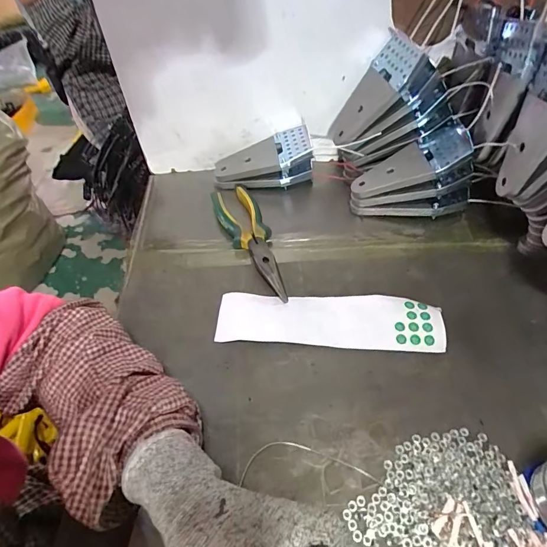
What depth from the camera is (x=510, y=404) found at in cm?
33.1

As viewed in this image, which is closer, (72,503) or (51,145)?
(72,503)

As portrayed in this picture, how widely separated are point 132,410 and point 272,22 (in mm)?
473

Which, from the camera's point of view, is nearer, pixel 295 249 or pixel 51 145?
pixel 295 249

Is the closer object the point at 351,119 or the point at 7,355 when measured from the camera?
the point at 7,355

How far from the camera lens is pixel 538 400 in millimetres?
332

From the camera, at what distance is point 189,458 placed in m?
0.23

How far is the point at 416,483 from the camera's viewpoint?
0.29 metres

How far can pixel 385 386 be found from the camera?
34.3cm

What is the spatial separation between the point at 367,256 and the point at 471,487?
9.66 inches

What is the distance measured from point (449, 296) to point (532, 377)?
105mm

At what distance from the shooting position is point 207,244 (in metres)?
0.46

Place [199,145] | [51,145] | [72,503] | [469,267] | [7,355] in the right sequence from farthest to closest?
[51,145] → [199,145] → [469,267] → [7,355] → [72,503]

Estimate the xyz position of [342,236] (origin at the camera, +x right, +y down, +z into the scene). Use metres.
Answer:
(0.086, -0.046, 0.472)

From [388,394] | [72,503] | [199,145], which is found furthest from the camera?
[199,145]

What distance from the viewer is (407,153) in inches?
18.56

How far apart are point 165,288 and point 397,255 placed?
0.885 ft

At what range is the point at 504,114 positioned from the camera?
39.2cm

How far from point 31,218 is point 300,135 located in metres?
1.23

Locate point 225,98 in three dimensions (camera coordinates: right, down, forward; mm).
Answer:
(-64, -233, 508)

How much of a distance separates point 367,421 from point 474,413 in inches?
3.58

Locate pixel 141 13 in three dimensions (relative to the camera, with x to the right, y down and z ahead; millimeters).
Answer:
(-136, -268, 392)

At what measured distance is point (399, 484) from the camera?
11.42 inches
